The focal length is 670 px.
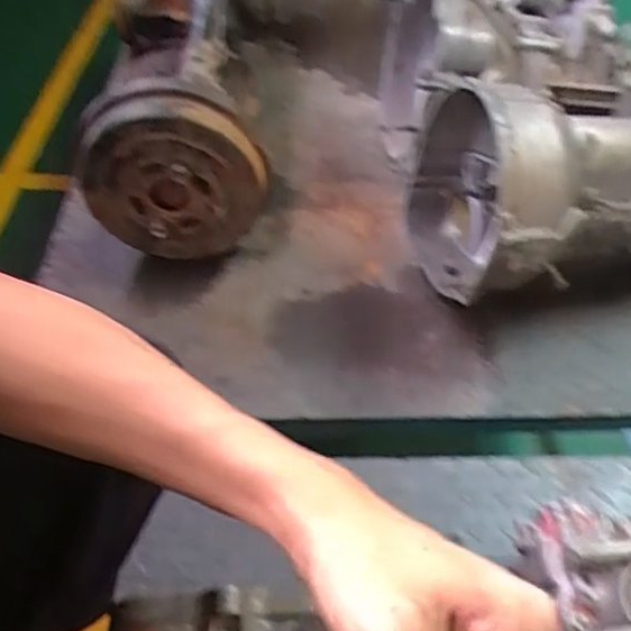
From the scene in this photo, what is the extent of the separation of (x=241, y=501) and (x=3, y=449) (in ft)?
0.644

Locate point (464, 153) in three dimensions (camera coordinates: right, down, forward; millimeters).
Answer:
(207, -226, 926)

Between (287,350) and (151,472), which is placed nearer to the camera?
(151,472)

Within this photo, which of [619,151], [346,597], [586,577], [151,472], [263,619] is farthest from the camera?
[619,151]

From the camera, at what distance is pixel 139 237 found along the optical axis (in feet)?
3.037

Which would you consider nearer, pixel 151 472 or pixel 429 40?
pixel 151 472

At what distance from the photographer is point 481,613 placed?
22.2cm

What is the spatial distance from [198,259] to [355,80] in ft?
1.812

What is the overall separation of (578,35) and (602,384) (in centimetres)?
55.7

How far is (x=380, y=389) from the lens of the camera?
2.724 ft

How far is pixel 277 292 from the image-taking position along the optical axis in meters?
0.940

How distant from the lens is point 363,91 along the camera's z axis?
1291 millimetres

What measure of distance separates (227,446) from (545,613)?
0.463 ft

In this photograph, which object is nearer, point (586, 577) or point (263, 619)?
point (263, 619)

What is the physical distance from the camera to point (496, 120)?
0.710m

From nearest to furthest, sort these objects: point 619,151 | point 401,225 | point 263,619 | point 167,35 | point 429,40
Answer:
point 263,619 → point 619,151 → point 429,40 → point 401,225 → point 167,35

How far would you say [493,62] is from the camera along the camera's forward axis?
89.3cm

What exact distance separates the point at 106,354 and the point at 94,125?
1.972ft

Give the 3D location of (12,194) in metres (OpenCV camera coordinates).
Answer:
(-0.935, -0.373, 2.056)

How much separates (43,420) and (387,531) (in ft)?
0.593

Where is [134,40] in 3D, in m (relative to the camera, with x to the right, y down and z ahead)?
(-0.388, -0.587, 1.425)

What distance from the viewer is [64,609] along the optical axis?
1.350 feet

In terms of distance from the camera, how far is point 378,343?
2.851 feet
